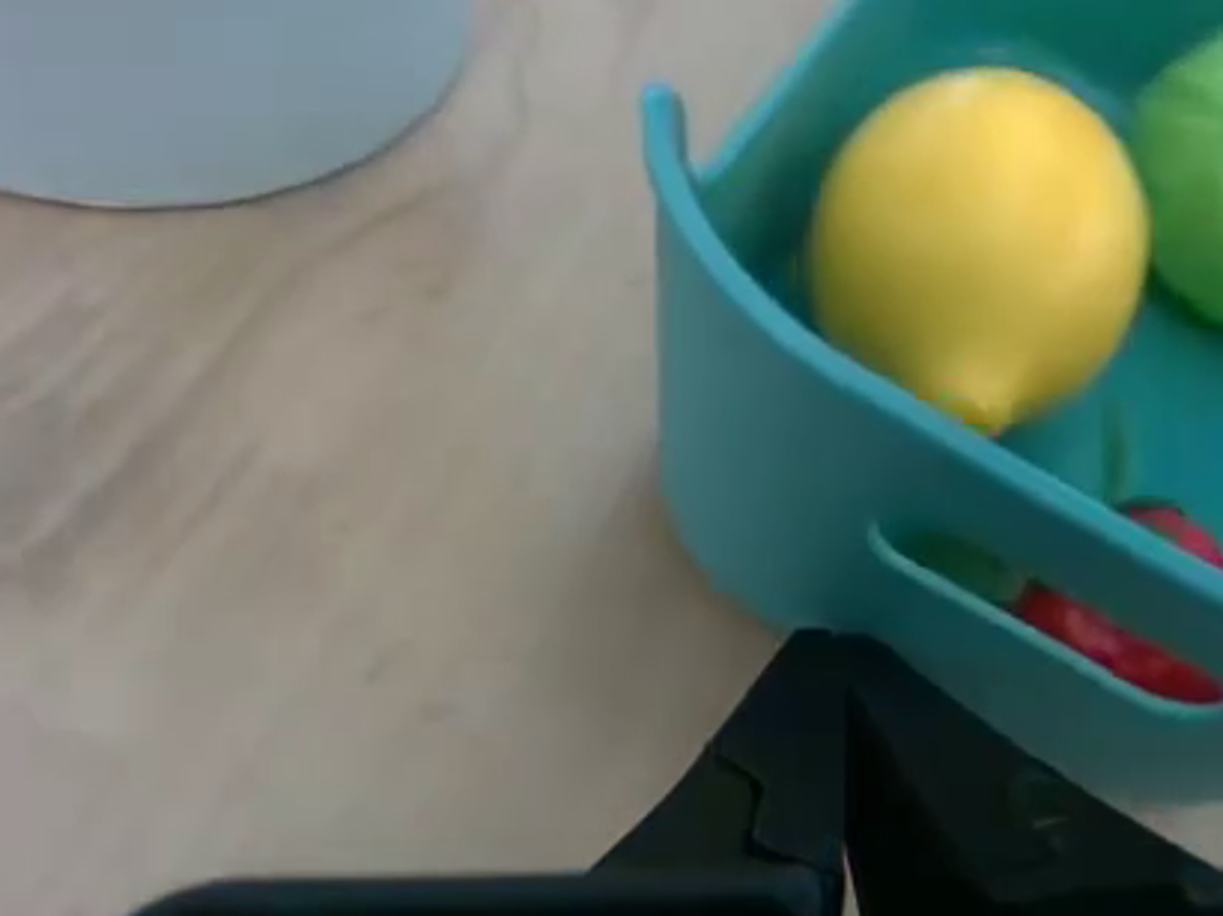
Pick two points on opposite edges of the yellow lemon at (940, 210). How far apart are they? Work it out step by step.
Real size ≈ 4.2 cm
Opposite edges: (838, 147), (1127, 327)
Size in the image = √((1127 − 838)² + (327 − 147)²) = 340 px
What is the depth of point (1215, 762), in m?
0.098
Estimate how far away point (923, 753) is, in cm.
7.6
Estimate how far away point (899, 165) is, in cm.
11.2
